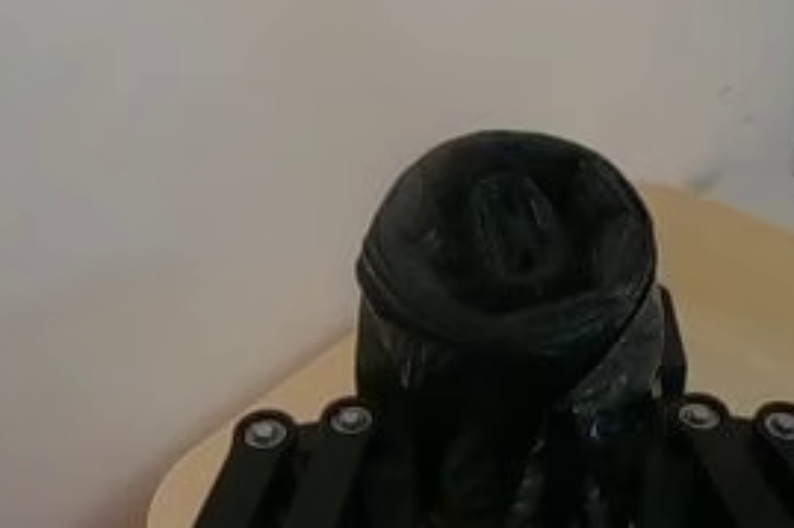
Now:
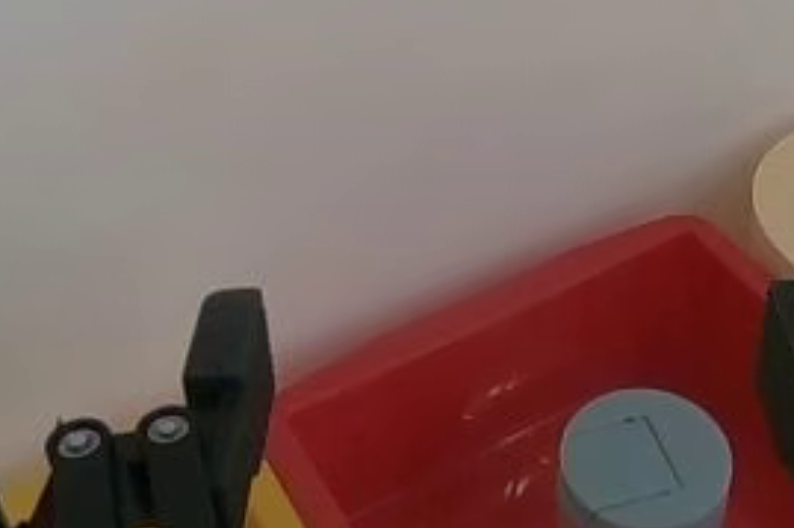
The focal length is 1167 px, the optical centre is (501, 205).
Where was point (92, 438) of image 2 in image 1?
on the gripper
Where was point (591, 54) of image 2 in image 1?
out of view
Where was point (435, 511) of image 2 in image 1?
out of view
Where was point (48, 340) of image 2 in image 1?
out of view
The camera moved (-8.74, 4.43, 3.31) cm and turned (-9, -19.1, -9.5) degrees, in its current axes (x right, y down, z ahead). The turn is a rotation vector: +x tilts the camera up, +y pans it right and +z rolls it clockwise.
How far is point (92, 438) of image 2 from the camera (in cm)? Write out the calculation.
Same point in image 1: it moves with the camera, so can't triangulate
Depth by eye ~ 14.9 cm
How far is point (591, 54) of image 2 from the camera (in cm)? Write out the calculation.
Same point in image 1: out of view, so can't triangulate
Depth by eye ~ 39.8 cm
